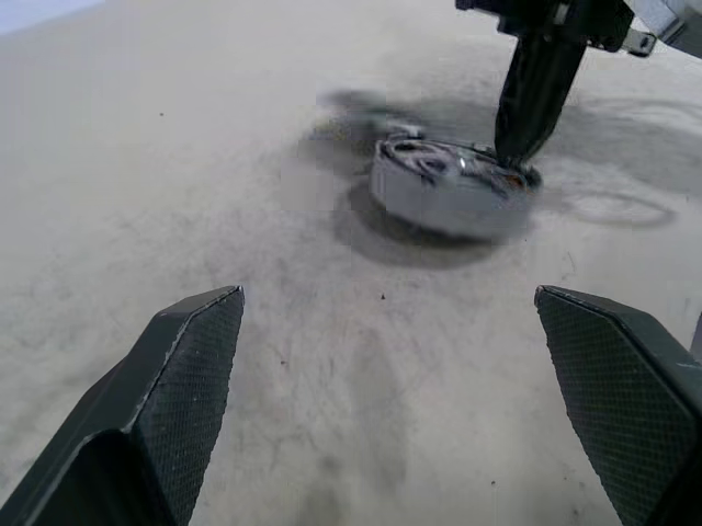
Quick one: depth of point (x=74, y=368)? 19.2 cm
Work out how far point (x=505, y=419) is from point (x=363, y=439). 5.6 cm
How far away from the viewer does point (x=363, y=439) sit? 16.6 cm
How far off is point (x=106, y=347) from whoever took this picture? 20.0 cm
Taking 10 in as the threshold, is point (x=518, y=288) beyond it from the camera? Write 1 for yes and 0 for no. 0
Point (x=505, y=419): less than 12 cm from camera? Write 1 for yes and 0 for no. 0
